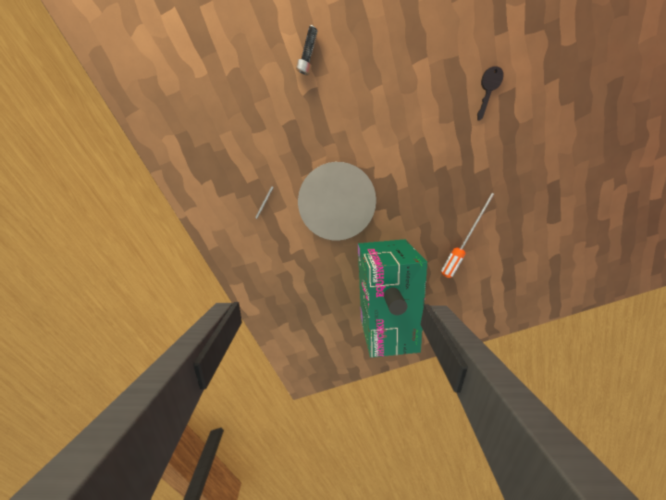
Between the surface at (260,351) and the screwdriver at (459,252), which is further from where the shot was taken? Answer: the surface at (260,351)
What's the distance from my viewpoint to the bolt at (307,52) (metres)? Answer: 0.253 m
is the coaster at (337,201) further away than 0.1 m from cam Answer: yes
which one is more distant the surface at (415,157) or the cylinder at (395,301) Answer: the surface at (415,157)
